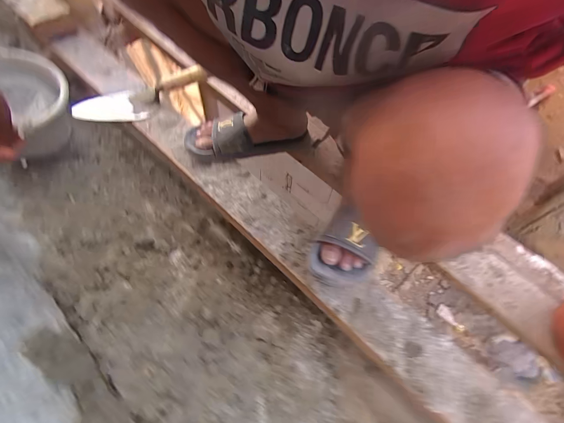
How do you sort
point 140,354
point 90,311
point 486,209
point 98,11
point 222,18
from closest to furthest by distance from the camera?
1. point 486,209
2. point 222,18
3. point 140,354
4. point 90,311
5. point 98,11

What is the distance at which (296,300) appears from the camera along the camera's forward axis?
1.966 ft

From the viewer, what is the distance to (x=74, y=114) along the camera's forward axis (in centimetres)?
59.7

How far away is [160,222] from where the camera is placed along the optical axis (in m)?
0.689

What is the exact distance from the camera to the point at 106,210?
0.673 meters

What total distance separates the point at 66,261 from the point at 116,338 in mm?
224

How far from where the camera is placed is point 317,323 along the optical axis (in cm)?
57.6

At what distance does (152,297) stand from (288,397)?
304 millimetres

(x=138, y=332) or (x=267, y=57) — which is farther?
(x=138, y=332)

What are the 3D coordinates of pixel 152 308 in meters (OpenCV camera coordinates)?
(-0.234, 0.175, 0.510)

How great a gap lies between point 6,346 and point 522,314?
739mm

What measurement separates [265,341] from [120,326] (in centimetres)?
25.9

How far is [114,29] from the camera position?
85.1cm

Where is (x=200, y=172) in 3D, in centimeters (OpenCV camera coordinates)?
(-16.8, -8.0, 58.2)

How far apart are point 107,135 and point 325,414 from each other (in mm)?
848

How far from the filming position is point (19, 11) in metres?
0.677

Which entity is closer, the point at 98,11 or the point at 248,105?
the point at 248,105

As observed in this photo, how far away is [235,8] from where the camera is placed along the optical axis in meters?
0.221

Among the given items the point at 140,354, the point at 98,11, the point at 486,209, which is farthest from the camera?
the point at 98,11

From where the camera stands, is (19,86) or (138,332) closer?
(138,332)

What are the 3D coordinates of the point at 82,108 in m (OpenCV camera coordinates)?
(-0.433, -0.223, 0.611)

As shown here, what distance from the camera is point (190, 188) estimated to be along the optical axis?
753 mm

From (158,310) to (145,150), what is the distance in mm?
477
